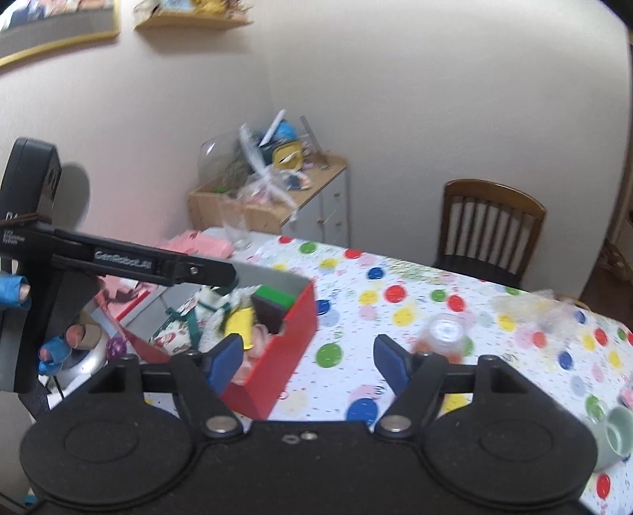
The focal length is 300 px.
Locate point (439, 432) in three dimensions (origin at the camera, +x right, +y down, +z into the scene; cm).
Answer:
(2.9, 3.7, 5.5)

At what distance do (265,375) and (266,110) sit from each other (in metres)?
1.155

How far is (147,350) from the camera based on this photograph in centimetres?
38.4

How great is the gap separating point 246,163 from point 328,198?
326 mm

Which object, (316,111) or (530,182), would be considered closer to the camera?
(530,182)

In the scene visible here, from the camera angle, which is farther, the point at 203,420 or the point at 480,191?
the point at 480,191

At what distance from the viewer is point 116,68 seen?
0.503 meters

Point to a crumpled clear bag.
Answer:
[534, 309]

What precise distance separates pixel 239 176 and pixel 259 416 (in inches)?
29.82

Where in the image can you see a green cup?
(613, 436)

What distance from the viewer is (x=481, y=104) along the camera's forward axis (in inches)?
32.32

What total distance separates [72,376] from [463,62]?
4.672 ft

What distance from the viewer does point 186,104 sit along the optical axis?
2.503 ft

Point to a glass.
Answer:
[237,230]

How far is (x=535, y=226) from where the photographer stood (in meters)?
0.875

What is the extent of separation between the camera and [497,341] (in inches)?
16.98

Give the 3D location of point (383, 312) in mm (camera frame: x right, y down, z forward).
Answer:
(132, 77, 522)

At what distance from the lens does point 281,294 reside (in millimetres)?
424

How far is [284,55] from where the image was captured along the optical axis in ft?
3.290

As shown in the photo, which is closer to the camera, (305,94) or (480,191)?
(480,191)
